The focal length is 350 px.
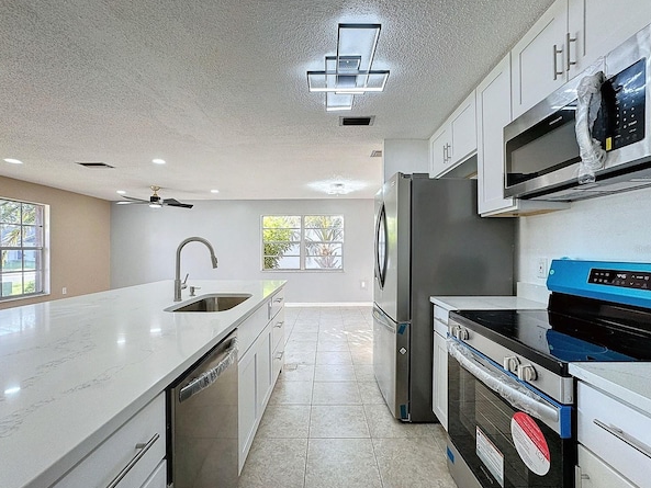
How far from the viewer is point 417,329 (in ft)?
7.79

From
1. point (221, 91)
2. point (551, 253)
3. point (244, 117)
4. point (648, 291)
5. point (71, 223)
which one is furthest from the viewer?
point (71, 223)

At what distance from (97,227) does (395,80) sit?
7.84m

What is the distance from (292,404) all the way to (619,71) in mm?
2715

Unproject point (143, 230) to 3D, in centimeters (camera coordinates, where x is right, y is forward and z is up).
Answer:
(-433, 827, 31)

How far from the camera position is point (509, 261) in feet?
7.79

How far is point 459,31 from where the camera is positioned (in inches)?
69.8

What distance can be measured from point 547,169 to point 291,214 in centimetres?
672

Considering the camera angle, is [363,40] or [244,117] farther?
[244,117]

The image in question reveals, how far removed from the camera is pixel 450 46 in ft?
6.24

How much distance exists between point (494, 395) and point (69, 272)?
8015 mm

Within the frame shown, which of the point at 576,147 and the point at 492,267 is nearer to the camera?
the point at 576,147

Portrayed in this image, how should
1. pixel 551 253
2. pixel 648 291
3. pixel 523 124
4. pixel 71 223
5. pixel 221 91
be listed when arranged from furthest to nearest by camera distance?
pixel 71 223 → pixel 221 91 → pixel 551 253 → pixel 523 124 → pixel 648 291

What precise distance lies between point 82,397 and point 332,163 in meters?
4.07

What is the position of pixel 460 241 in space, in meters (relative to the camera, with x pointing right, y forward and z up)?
(0.92, 2.37, 0.01)

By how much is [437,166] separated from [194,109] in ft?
6.91

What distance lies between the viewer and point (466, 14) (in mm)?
1650

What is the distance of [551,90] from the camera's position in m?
1.56

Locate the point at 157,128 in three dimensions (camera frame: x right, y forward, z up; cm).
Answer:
(-154, 320, 105)

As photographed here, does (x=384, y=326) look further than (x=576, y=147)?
Yes

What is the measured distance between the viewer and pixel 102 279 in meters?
7.98

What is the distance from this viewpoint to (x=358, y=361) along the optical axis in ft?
12.5

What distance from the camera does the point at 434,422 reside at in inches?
94.7
